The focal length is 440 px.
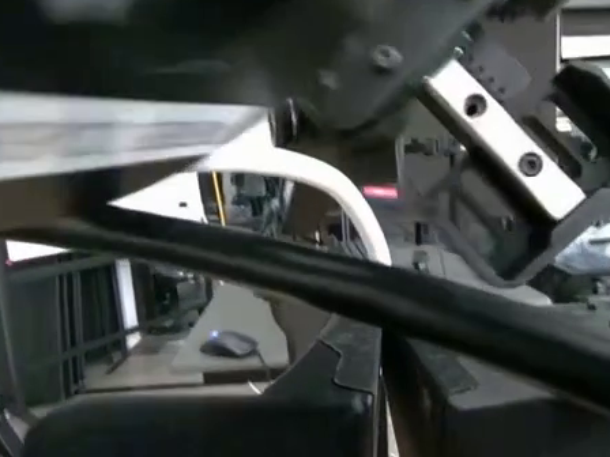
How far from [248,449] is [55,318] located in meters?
2.882

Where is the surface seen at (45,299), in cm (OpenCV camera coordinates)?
(-140.6, 38.9, 249.1)

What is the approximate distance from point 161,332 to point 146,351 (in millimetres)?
172

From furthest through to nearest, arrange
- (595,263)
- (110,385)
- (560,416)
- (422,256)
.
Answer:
(110,385), (595,263), (422,256), (560,416)

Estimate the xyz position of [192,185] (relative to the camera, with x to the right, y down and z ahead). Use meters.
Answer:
(-0.756, -0.293, 3.056)

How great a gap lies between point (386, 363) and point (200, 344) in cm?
92.3

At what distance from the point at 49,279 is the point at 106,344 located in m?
0.626

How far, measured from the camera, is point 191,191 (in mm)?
3057

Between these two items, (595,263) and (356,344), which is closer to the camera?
(356,344)

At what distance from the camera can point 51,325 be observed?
98.82 inches

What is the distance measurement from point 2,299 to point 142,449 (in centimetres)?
270.8

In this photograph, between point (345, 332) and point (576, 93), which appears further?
point (576, 93)

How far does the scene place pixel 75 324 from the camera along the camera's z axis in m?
2.645

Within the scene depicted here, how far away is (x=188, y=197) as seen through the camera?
3.048m

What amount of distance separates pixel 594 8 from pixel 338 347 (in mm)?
3896

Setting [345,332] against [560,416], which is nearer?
[560,416]

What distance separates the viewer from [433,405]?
61mm

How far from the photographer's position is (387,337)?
84 millimetres

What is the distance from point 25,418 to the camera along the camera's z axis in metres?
2.388

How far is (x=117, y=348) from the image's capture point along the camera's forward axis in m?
3.032

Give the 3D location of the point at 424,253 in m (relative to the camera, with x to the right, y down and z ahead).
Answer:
(0.336, 0.070, 1.212)

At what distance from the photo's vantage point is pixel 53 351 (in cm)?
252.1

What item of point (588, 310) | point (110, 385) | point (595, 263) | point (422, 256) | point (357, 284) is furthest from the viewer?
point (588, 310)
